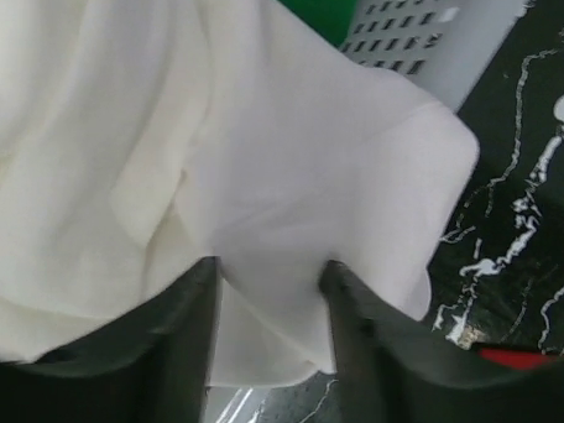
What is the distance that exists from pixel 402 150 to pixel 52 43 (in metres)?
0.102

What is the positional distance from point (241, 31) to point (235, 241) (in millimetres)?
67

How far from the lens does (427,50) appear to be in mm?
163

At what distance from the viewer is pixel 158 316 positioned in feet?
0.314

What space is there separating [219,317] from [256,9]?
0.100 metres

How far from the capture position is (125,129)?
14.8cm

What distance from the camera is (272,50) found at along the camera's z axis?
0.157 m

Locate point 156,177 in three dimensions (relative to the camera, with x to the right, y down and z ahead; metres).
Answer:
(-0.041, -0.011, 0.156)

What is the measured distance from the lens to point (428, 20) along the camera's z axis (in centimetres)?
17.5

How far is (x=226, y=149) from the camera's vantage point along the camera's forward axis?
6.14 inches

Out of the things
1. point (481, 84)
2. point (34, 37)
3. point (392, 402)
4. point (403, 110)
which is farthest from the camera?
point (481, 84)

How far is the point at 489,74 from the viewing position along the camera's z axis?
0.259 m

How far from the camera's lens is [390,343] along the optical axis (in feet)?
0.275

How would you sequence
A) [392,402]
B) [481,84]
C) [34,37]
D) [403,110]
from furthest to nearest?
[481,84] > [403,110] > [34,37] > [392,402]

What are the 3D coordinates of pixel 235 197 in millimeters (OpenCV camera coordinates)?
(-15, -5, 153)

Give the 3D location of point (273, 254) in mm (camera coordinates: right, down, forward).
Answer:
(-3, 13, 152)

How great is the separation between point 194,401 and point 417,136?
95mm

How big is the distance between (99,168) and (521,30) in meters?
0.230

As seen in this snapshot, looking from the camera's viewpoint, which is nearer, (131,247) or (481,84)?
(131,247)

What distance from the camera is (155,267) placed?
0.165 metres

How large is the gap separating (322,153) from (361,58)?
7.6cm

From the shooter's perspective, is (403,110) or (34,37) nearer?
(34,37)

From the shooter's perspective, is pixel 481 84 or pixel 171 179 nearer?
pixel 171 179
